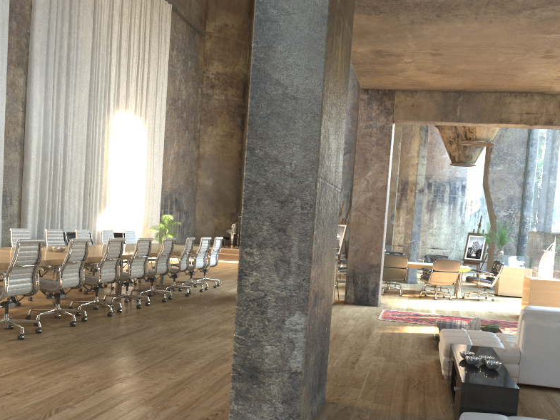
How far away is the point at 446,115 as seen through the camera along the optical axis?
36.2ft

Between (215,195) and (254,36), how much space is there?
75.6 ft

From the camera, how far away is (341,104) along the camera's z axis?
4.47 metres

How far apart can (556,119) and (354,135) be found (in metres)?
15.8

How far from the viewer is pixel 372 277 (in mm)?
11195

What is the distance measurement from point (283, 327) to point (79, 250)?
4459 mm

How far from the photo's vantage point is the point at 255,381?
372 cm

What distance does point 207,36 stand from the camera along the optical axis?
87.3 feet

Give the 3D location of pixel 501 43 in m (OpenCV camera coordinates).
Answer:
(2.83, -2.12, 8.21)

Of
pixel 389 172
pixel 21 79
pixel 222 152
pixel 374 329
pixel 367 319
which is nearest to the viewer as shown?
pixel 374 329

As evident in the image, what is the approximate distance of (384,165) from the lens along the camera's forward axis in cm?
1123

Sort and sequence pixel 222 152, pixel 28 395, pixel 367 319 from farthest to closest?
1. pixel 222 152
2. pixel 367 319
3. pixel 28 395

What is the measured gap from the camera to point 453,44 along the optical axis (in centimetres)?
842

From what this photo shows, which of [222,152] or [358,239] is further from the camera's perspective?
[222,152]

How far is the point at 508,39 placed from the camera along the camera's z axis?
26.4 ft

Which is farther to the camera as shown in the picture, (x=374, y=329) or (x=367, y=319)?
(x=367, y=319)

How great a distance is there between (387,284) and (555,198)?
15.0m

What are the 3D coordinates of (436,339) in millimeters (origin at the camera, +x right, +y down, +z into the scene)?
(1990, 1642, 7787)

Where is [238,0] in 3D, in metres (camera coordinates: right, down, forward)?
(-1.71, -8.69, 27.24)

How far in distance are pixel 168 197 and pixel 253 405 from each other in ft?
66.6

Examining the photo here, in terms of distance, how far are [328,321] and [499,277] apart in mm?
11468

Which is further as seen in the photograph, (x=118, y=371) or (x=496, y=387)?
(x=118, y=371)

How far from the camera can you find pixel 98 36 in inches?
701
